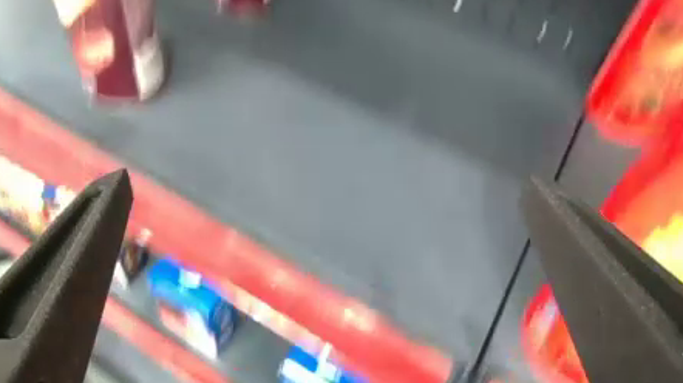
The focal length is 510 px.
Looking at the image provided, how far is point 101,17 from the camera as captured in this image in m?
0.316

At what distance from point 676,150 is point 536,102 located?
0.748 feet

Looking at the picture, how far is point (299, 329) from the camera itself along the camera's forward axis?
31.4 centimetres

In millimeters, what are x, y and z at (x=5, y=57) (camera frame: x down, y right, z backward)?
(-110, -276, -387)

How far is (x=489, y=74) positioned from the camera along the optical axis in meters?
0.457

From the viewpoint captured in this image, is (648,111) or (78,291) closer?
(78,291)

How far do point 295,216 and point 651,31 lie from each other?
0.920ft

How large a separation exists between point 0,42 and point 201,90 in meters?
0.181

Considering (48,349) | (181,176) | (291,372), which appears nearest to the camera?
(48,349)

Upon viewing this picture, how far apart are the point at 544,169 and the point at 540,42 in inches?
5.43

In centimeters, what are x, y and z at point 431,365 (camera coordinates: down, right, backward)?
(9.7, 5.0, -28.4)

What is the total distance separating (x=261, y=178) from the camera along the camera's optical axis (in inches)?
13.95

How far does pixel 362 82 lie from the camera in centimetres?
42.5

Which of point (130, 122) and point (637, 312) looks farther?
point (130, 122)

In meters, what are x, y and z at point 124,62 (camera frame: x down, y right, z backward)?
(-0.093, -0.156, -0.348)

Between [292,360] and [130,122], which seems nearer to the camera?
[130,122]

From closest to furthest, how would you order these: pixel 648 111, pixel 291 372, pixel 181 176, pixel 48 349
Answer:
pixel 48 349 → pixel 181 176 → pixel 648 111 → pixel 291 372

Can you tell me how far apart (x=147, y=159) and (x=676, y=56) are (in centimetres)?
38.0

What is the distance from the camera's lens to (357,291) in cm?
30.8

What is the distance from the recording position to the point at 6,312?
77 mm

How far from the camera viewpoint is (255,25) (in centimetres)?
44.7

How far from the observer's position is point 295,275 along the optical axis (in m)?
0.312

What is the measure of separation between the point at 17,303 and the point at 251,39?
38.8cm
